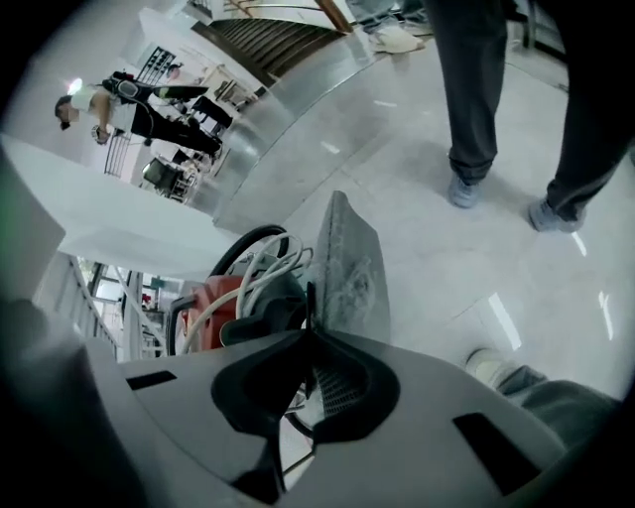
I'd like the distance from the camera to the spot at 445,286. Give it in centimeters. Round it.

33

I'd like the distance from the camera to the spot at 371,190. Give it in centimeters. Round it.

52

I'd like the distance from the camera to the spot at 422,345. Give it in centimeters. Round it.

32

I'd like the distance from the camera to the spot at 225,355. Give it in centimeters. Round it.

6

I'd like the distance from the camera to the spot at 444,167. Give it in centimeters. Round it.

38

I'd like the distance from the camera to the spot at 281,158. Give it in centimeters. Round it.

52

Estimate the real-world distance between the spot at 445,286 and the spot at 301,119. Give it in centimeters. Round it.

71

